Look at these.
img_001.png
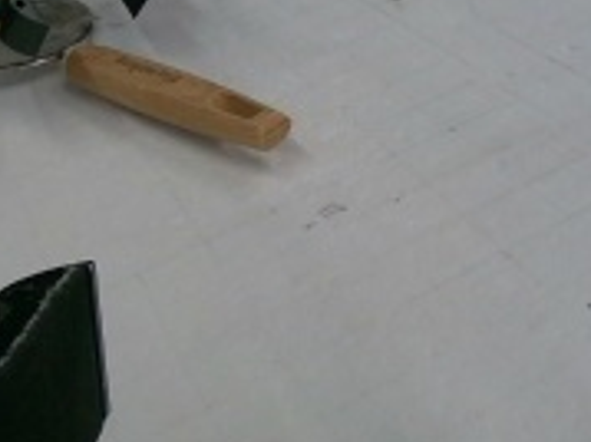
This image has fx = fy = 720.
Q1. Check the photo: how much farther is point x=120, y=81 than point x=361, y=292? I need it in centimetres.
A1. 8.2 cm

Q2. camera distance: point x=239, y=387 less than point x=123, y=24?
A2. Yes

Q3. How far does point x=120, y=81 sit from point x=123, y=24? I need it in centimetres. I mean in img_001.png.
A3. 8.9 cm

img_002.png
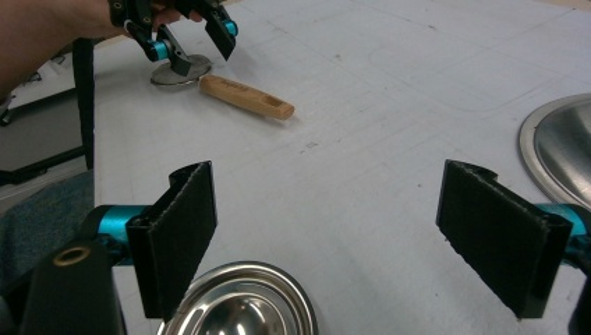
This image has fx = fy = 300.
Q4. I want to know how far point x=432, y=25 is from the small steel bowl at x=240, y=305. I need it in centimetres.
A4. 36.1 cm

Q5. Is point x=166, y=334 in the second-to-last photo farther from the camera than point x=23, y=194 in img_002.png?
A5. No

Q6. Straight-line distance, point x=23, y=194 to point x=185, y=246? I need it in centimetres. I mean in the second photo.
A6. 165.0 cm

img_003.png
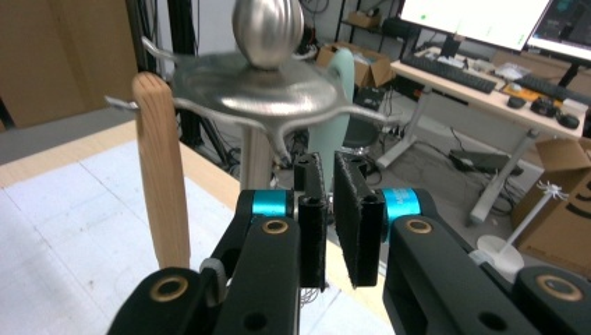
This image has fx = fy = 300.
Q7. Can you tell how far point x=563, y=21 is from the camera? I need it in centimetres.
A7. 130.9 cm

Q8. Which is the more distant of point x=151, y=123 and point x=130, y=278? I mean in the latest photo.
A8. Point x=130, y=278

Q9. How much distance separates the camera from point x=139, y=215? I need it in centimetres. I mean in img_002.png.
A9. 7.0 cm

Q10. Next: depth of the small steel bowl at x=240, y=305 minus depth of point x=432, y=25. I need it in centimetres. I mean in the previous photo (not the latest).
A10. -20.6 cm

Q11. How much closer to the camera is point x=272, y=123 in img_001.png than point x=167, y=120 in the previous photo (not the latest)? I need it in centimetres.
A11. 4.3 cm

